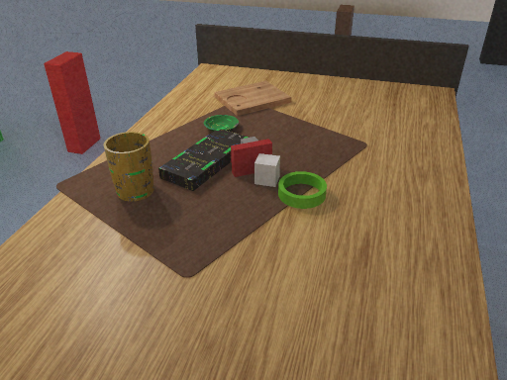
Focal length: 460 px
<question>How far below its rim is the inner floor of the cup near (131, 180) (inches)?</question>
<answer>4.3</answer>
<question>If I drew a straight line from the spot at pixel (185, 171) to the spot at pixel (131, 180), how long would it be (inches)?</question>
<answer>4.7</answer>
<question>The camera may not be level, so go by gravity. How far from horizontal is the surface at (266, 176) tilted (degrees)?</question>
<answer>90</answer>
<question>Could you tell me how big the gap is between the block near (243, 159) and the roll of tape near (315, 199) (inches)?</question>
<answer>2.4</answer>
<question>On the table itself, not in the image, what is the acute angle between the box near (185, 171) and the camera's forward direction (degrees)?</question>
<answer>33</answer>
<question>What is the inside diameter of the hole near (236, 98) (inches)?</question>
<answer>2.1</answer>
